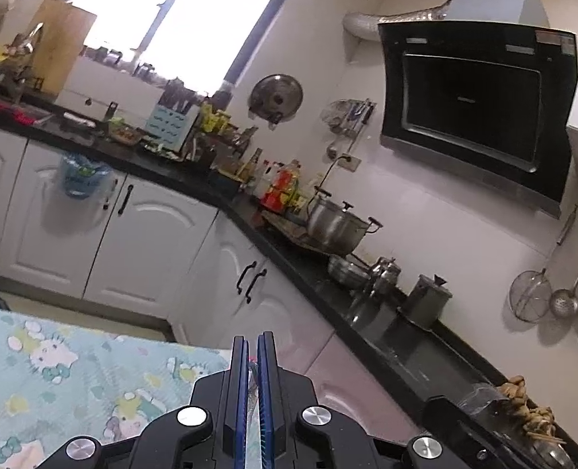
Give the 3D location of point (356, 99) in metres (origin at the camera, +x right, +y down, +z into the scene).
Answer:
(0.404, -0.781, 1.918)

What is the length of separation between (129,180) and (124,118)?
1.891ft

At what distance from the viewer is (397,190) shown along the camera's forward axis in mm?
1517

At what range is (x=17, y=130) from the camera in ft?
3.045

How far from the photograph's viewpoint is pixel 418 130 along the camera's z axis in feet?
4.501

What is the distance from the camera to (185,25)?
65.31 inches

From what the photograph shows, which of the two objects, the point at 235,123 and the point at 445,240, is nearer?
the point at 445,240

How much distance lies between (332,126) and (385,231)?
763 mm

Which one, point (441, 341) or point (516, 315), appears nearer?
point (516, 315)

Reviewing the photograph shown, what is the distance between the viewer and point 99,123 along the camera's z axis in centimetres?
148.8

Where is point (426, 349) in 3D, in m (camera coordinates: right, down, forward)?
(0.394, 0.309, 0.902)

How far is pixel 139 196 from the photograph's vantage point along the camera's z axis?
1.260 meters

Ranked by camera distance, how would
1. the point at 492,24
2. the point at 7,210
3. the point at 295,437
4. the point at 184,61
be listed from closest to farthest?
the point at 295,437
the point at 492,24
the point at 7,210
the point at 184,61

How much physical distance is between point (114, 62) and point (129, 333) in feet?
4.426

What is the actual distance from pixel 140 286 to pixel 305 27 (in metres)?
1.728

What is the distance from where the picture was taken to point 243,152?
1909 mm

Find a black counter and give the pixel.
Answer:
(391, 323)

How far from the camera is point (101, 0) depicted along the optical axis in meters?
1.375
